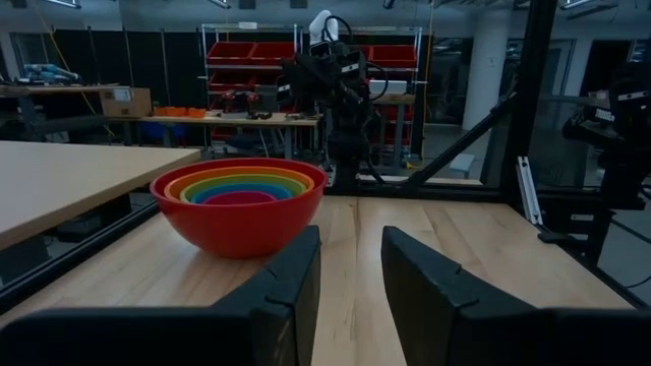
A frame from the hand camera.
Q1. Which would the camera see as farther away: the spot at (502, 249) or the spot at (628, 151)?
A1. the spot at (628, 151)

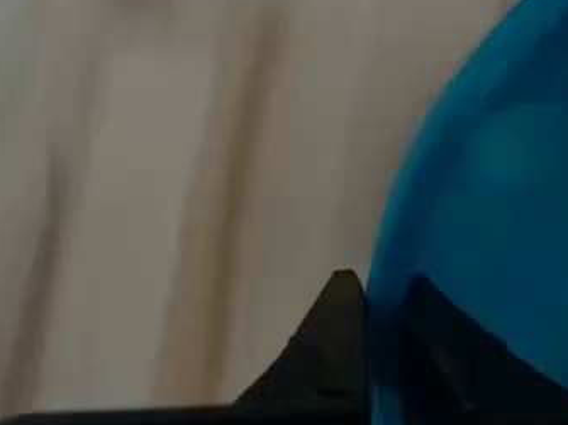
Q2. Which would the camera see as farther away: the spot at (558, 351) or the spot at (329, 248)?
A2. the spot at (329, 248)

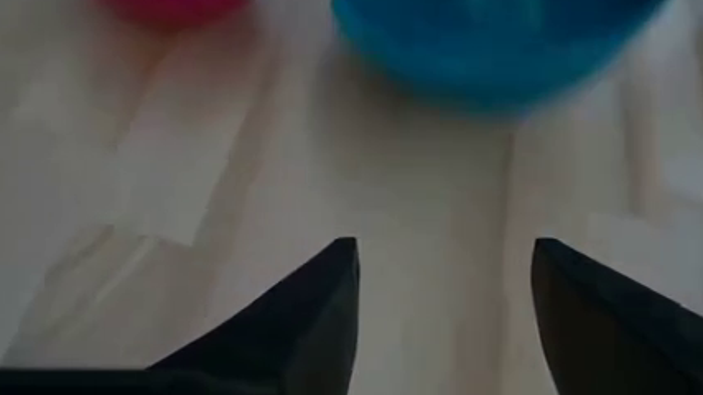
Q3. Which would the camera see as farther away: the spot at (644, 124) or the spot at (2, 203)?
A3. the spot at (644, 124)

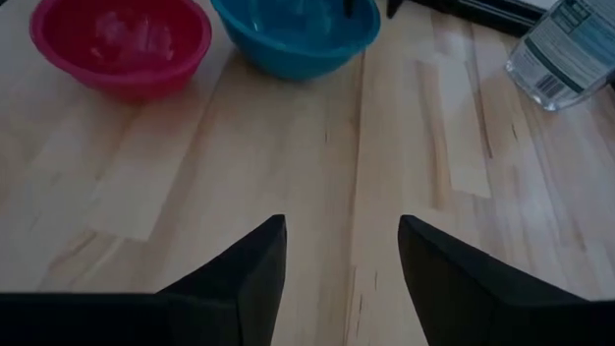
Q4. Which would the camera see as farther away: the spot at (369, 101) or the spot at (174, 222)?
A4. the spot at (369, 101)

